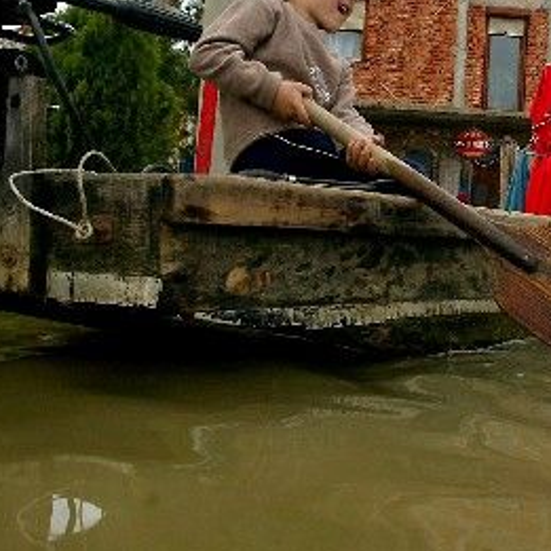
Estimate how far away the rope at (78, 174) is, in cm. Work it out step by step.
Edges: (11, 173), (115, 172)
Real size ≈ 25.2 cm
Size in the image = √((115 − 11)² + (173 − 172)²) = 104 px
Focal length ≈ 960 px
Distance = focal length × real size ÷ size in the image = 960 × 25.2 ÷ 104 = 232.6 cm
